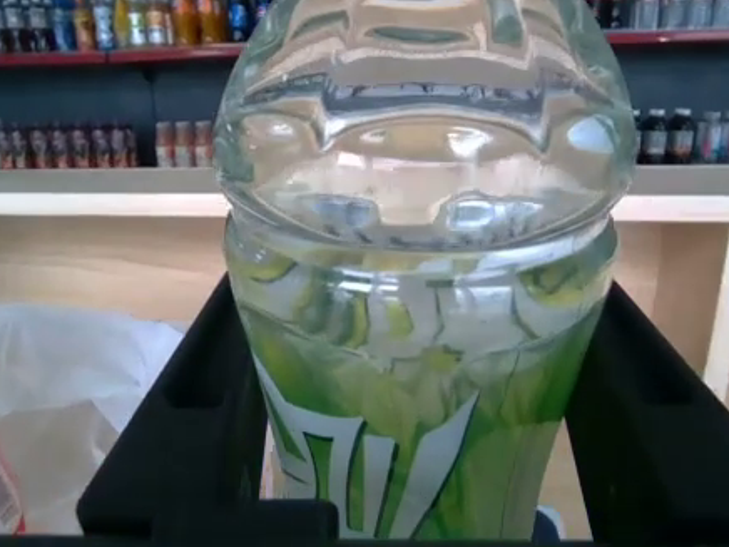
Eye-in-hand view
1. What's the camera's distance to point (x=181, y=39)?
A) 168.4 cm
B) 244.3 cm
A)
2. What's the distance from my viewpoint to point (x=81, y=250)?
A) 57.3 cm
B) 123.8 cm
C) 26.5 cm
A)
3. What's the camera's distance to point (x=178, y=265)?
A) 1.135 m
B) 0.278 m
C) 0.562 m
C)
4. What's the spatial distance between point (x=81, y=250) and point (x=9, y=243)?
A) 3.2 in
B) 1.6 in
A)
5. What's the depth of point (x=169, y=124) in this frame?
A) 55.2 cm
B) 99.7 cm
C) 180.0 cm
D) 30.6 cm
C)
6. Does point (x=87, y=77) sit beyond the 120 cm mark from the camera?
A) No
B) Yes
B)
